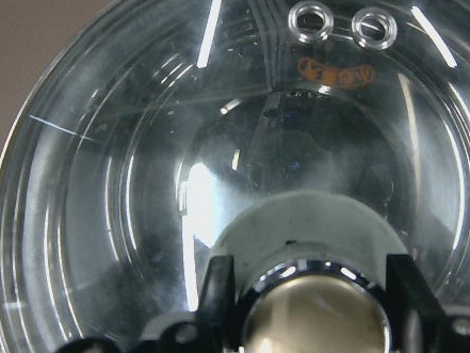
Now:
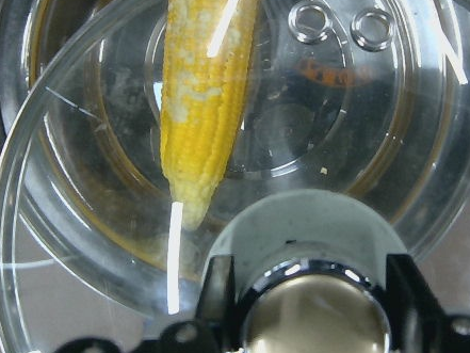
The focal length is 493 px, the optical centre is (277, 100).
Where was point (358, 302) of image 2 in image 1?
moved
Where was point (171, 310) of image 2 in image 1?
out of view
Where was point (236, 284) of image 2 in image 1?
moved
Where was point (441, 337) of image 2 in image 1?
on the gripper
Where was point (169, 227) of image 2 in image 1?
out of view
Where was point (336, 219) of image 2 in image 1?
moved
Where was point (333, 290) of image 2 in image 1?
moved
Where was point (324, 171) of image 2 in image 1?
hidden
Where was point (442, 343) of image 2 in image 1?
on the gripper
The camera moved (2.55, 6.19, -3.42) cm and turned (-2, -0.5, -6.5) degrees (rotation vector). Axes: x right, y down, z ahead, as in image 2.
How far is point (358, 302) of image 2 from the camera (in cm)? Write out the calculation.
Match in image 1: it moved, so can't triangulate
Depth ≈ 13.4 cm
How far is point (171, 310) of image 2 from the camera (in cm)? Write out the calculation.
Match in image 1: out of view, so can't triangulate
Depth ≈ 23.9 cm
